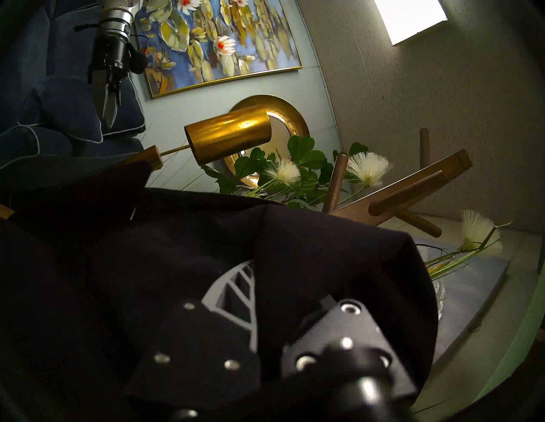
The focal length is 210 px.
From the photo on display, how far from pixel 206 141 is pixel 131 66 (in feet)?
2.078

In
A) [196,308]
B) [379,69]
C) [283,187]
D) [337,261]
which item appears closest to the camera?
[196,308]

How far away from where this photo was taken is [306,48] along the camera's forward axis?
1.660 meters

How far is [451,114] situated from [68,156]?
6.189 ft

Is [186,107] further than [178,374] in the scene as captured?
Yes

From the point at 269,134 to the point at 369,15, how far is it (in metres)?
1.118

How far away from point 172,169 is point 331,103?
148.2 cm

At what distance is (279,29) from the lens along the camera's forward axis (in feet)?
5.044

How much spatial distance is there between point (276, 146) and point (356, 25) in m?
1.076

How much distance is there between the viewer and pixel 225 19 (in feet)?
4.573

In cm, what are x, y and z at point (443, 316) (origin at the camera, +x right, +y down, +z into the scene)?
(55.8, 34.1, 55.1)

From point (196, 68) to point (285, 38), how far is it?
2.613 feet

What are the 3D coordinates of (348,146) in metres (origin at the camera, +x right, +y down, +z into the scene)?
(0.718, -0.567, 1.825)

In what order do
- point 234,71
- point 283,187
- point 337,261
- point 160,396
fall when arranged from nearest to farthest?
1. point 160,396
2. point 337,261
3. point 283,187
4. point 234,71

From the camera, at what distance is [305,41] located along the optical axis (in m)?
1.645

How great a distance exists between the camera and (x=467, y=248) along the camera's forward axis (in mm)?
426

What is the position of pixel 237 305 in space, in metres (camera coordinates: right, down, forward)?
(-0.013, 0.041, 0.086)

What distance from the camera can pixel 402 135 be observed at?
52.18 inches

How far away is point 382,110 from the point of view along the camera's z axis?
1390 mm

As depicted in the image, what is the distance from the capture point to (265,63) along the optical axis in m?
1.555

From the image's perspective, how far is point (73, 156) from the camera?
0.737 m

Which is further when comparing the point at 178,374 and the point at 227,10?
the point at 227,10

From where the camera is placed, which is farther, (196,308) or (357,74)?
(357,74)
